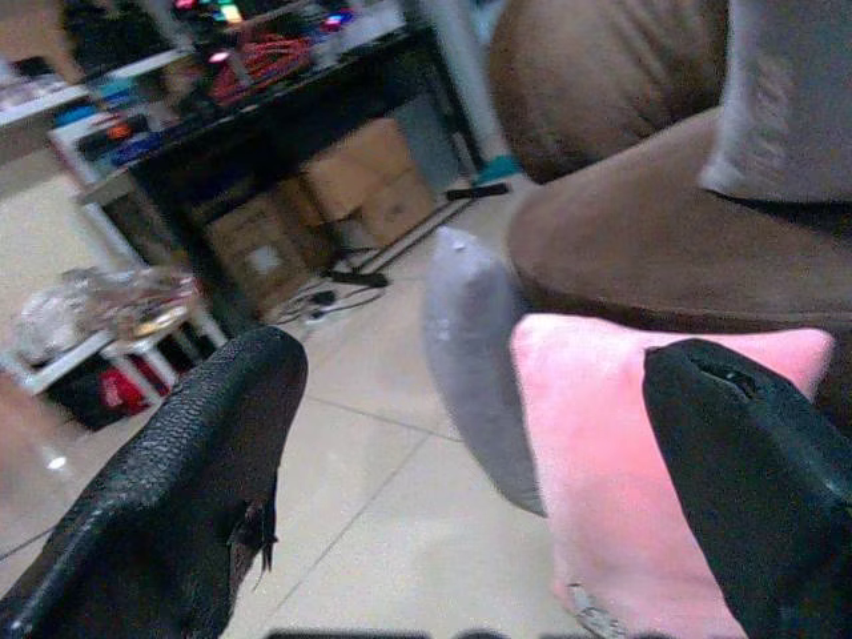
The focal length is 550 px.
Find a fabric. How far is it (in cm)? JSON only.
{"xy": [474, 302], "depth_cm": 65.6}
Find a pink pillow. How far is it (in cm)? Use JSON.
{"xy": [626, 545], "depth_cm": 48.4}
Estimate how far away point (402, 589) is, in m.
0.802
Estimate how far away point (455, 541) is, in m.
0.835
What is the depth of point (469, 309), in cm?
66.0
